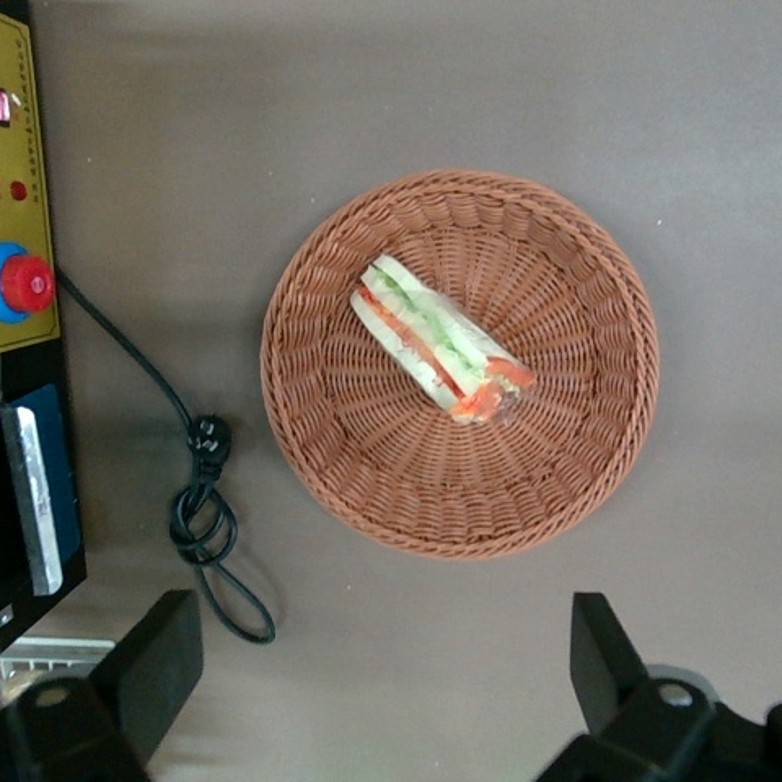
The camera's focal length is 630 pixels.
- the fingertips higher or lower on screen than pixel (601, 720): Higher.
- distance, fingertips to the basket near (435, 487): 0.374 meters.
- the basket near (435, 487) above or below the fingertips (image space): Above.
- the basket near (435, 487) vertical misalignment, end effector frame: Down: 0.084 meters.
